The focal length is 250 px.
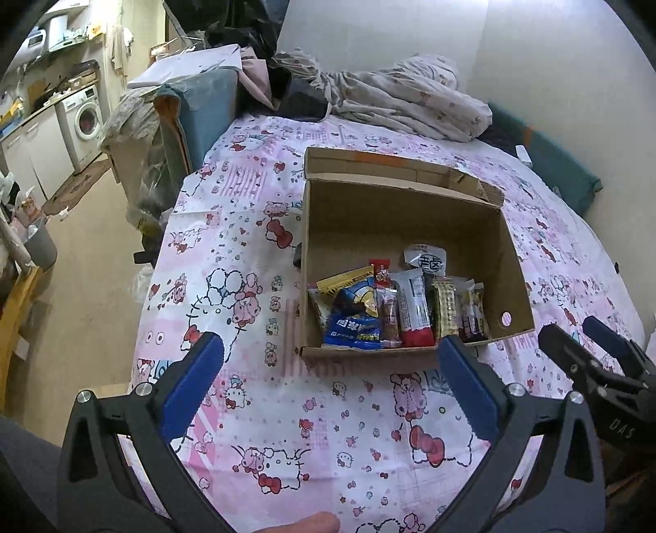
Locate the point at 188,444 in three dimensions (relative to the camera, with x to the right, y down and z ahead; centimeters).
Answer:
(-14.7, 18.9, 18.1)

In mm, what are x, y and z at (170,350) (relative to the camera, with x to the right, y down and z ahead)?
(-196, 108, 253)

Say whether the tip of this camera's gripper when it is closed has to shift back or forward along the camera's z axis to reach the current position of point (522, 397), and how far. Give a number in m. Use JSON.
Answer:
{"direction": "back", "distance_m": 0.076}

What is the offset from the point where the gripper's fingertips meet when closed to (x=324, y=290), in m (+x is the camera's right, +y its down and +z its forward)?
(-0.006, -0.002, 0.159)

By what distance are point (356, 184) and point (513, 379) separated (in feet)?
1.164

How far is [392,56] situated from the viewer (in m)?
1.187

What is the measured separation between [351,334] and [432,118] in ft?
3.343

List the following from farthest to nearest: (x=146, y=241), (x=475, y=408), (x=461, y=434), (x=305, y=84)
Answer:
1. (x=305, y=84)
2. (x=146, y=241)
3. (x=461, y=434)
4. (x=475, y=408)

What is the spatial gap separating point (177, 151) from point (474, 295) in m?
0.604

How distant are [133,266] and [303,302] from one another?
108.2 cm

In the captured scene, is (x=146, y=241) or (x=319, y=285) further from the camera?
(x=146, y=241)

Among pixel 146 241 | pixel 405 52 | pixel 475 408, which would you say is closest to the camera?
pixel 475 408

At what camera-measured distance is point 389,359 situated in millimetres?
290

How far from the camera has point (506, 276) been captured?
0.290 meters

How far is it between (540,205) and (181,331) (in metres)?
1.066

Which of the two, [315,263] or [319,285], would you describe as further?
[315,263]

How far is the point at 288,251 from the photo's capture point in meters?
0.382

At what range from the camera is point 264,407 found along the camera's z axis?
0.230 meters

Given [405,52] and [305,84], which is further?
[405,52]

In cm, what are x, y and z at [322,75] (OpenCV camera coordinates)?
(-3.8, -98.8, 106.5)

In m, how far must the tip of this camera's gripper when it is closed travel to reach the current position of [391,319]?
0.172

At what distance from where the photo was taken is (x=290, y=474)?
0.599 feet

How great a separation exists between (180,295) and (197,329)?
6.6cm

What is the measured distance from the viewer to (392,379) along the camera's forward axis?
27.2 cm

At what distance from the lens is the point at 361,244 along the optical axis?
35.9 centimetres

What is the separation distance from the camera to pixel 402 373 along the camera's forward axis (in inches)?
10.96

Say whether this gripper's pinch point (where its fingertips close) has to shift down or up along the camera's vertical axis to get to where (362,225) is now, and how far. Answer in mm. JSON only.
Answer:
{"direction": "up", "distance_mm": 87}
